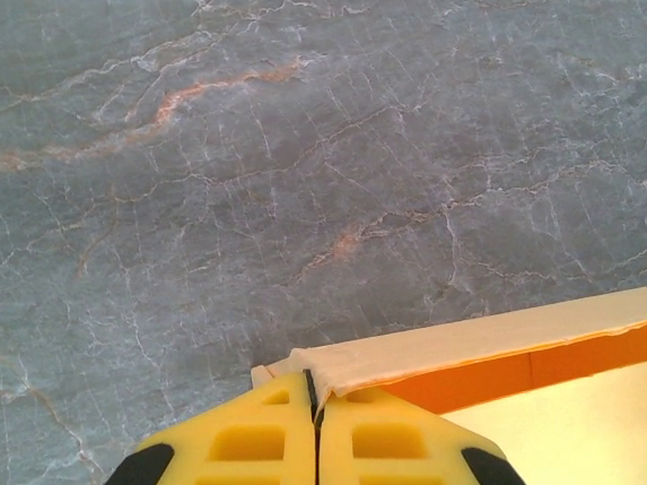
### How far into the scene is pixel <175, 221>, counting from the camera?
0.211 m.

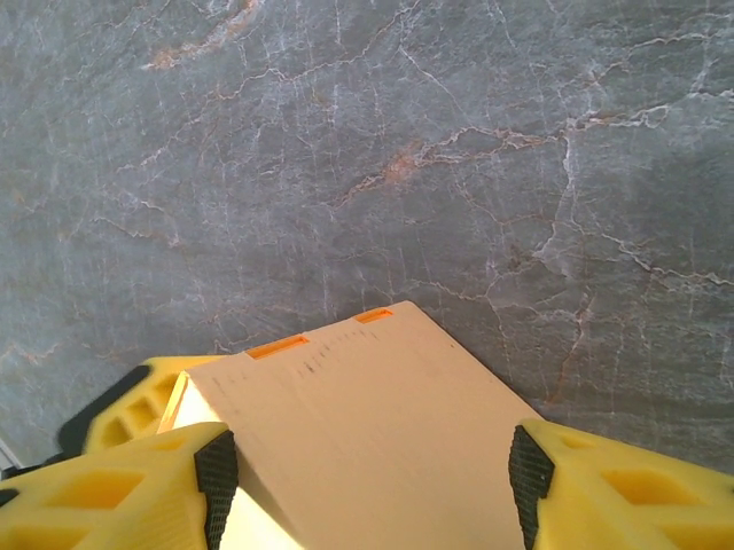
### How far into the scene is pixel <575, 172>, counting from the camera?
0.142 m.

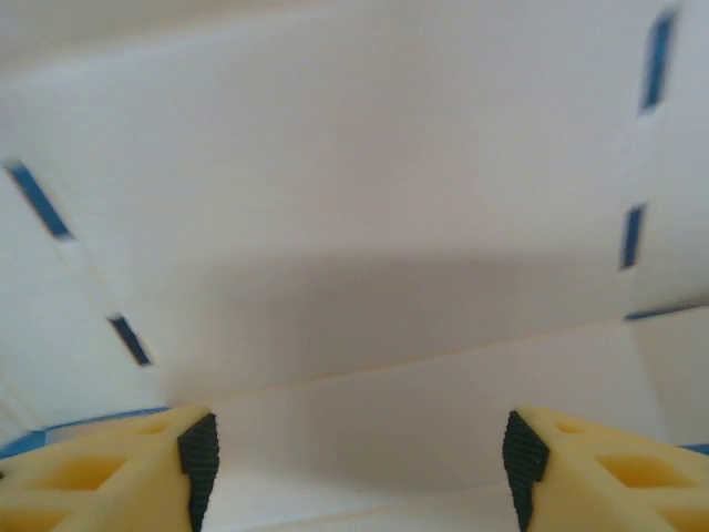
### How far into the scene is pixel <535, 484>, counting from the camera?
0.080 m.

